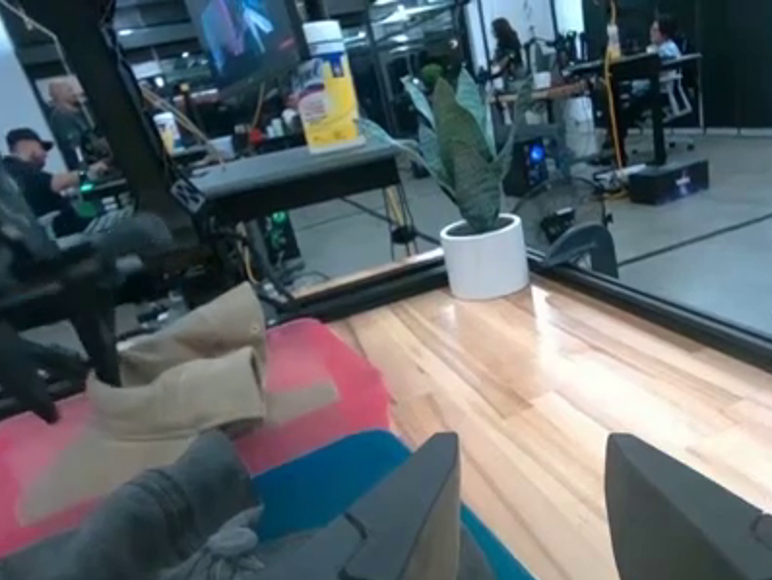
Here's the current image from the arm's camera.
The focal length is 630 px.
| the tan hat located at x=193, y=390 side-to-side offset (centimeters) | left 18.1 |
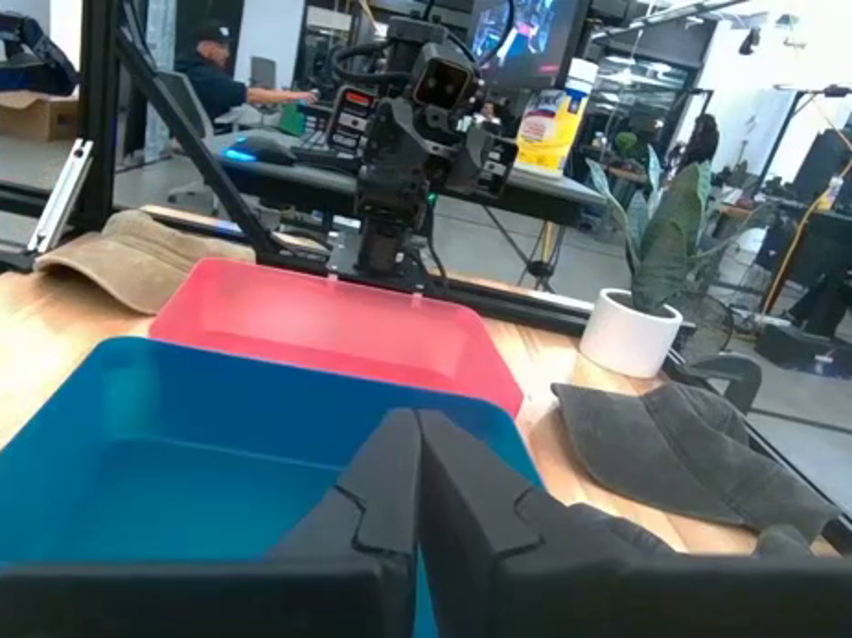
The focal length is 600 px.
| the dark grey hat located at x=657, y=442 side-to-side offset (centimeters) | right 21.8 |
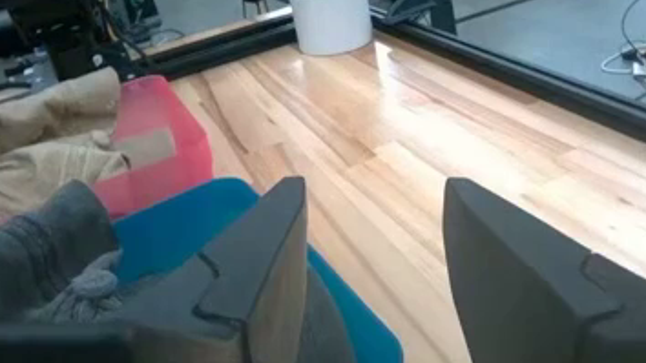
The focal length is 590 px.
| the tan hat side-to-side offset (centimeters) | left 20.9 |
